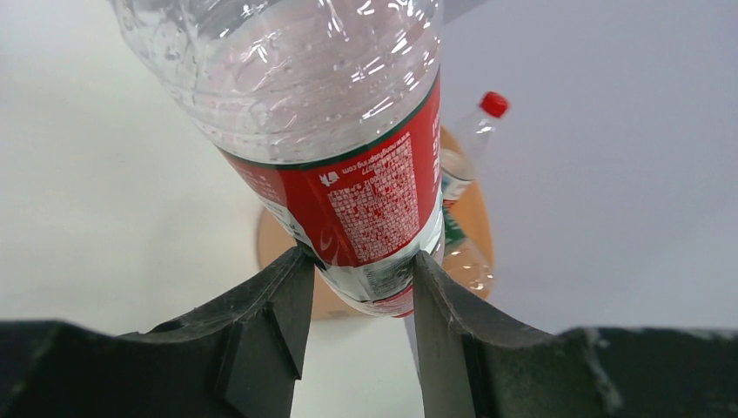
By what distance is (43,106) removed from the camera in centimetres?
35.0

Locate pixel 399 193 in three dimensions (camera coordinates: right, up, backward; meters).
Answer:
(0.007, 0.005, -0.097)

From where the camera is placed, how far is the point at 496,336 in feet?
0.22

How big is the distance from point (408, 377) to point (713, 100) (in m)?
0.65

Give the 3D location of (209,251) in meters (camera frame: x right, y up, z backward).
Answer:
(-0.197, -0.045, -0.450)

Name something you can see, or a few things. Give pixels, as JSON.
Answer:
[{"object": "clear red-label bottle", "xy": [348, 165]}]

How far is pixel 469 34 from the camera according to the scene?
0.70 meters

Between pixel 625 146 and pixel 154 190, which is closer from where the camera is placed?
pixel 154 190

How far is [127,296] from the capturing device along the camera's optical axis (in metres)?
0.37

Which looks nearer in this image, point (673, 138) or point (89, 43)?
point (89, 43)

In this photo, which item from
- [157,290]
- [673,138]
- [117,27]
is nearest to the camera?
[157,290]

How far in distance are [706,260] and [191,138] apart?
0.75 metres

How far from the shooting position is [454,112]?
2.369ft

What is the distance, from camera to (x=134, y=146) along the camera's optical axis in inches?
16.10

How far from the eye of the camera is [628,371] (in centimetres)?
3.1

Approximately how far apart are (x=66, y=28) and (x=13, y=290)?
10.49 inches

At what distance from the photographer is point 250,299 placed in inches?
3.59

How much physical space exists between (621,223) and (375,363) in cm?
46.6
